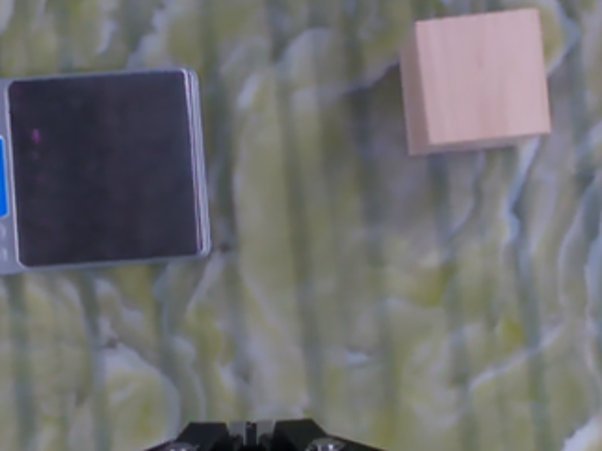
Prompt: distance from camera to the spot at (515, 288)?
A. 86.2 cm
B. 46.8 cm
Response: B

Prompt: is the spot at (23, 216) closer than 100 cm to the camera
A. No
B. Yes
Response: B

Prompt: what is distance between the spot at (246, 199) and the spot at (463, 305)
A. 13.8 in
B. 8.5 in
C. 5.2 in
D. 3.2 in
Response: C

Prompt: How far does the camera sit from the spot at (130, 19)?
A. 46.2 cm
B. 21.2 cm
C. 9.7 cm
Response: A

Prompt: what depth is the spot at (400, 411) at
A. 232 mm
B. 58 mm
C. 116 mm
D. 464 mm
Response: D

